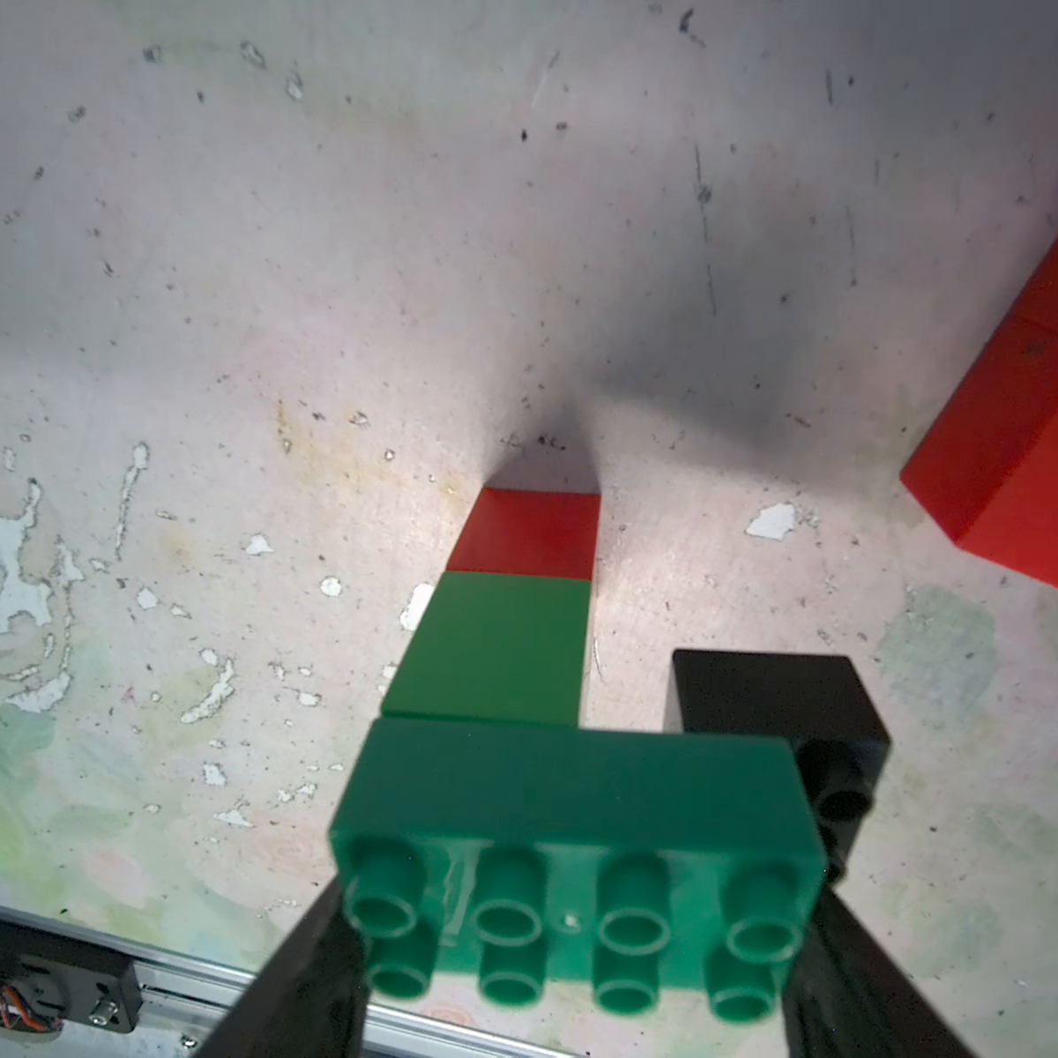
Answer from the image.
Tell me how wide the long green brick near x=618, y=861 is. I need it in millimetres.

33

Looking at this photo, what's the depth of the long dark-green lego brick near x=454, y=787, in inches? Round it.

3

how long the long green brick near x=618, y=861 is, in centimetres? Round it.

6

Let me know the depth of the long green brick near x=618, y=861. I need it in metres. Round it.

0.07

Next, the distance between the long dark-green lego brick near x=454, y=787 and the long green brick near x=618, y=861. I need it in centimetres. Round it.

2

